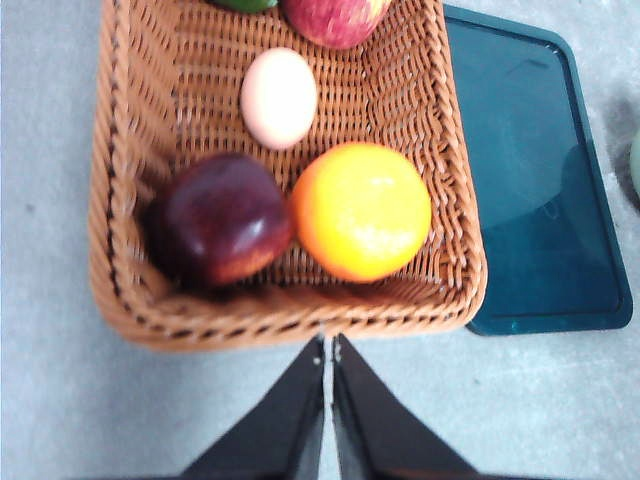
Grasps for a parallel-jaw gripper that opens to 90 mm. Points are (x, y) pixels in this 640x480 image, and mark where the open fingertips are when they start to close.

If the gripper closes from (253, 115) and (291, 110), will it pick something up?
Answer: No

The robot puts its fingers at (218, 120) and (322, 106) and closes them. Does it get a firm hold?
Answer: Yes

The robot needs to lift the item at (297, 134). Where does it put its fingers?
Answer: [[221, 118], [319, 106]]

